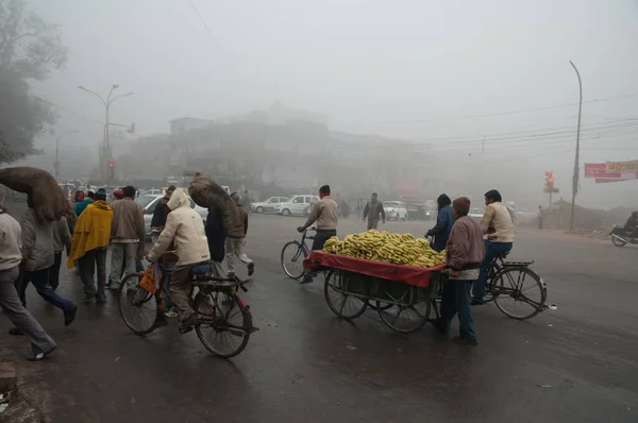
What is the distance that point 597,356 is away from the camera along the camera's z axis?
4.66m

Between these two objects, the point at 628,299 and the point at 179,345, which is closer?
the point at 179,345

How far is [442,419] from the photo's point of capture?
322 cm

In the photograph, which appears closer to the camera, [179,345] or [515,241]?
[179,345]

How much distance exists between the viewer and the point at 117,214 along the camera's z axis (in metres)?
6.45

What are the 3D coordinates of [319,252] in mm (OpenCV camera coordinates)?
(8, 582, 5797)

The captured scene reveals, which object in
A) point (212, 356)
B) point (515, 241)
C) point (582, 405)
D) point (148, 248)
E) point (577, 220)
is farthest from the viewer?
point (577, 220)

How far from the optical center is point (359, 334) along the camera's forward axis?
201 inches

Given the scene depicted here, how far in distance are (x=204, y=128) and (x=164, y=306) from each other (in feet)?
205

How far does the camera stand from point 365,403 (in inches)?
134

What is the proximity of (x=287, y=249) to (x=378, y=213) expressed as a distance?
544 cm

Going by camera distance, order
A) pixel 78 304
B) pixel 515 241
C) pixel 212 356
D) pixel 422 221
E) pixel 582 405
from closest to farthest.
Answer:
pixel 582 405
pixel 212 356
pixel 78 304
pixel 515 241
pixel 422 221

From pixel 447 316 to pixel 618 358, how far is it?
188 centimetres

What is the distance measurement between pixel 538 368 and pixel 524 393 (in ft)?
2.36

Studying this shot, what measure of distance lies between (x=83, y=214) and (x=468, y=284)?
537 centimetres

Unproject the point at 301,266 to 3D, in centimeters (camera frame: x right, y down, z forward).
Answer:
(-35, 110, 820)

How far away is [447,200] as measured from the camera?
6949 millimetres

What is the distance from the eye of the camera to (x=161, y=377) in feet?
12.3

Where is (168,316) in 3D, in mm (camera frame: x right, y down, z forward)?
(-1718, 1196, 4656)

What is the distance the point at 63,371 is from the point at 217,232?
8.80 ft

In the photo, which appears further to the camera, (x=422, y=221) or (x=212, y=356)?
(x=422, y=221)

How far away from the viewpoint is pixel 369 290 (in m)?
5.36

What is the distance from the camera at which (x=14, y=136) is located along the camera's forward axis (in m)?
30.0
